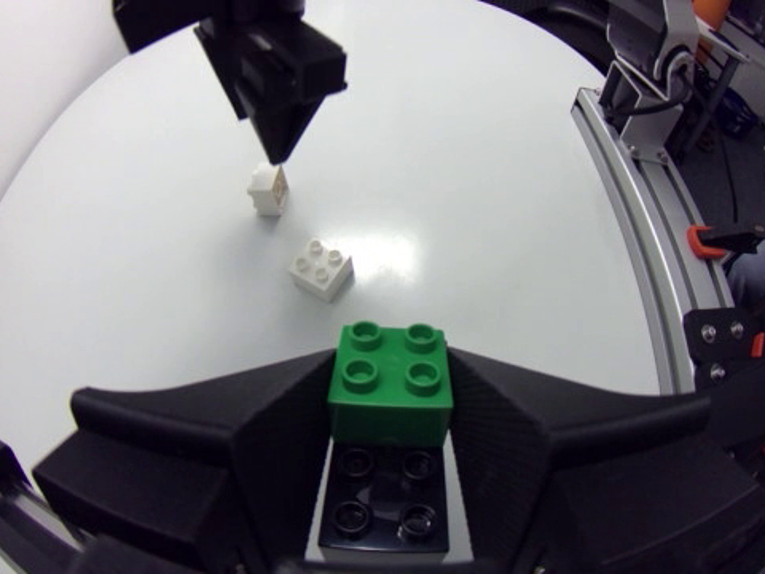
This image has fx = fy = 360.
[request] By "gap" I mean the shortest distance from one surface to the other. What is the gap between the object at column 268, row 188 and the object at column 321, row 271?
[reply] 0.050 metres
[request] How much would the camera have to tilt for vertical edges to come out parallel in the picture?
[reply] 63 degrees
